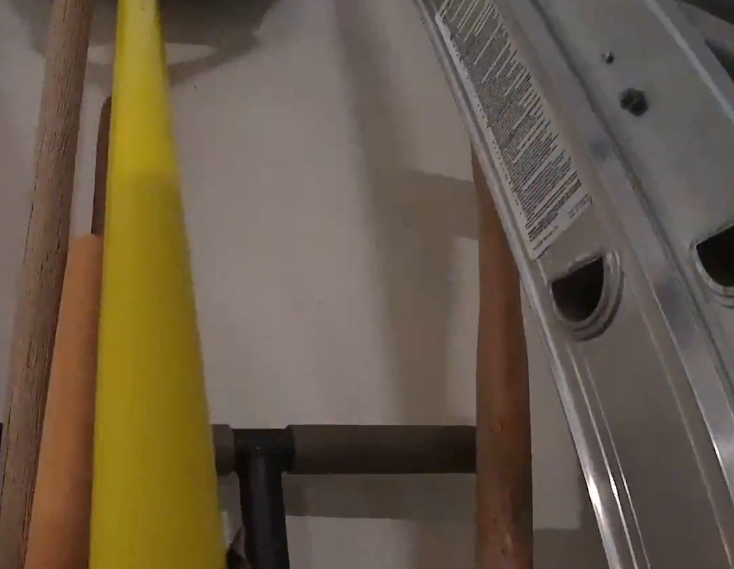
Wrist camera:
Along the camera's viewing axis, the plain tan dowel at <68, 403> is 331 millimetres out.
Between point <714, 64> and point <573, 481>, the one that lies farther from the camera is point <573, 481>.
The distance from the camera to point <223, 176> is 587 millimetres.
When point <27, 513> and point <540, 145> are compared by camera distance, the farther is point <540, 145>.
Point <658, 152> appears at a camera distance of 358 millimetres.
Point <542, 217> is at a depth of 390 millimetres.
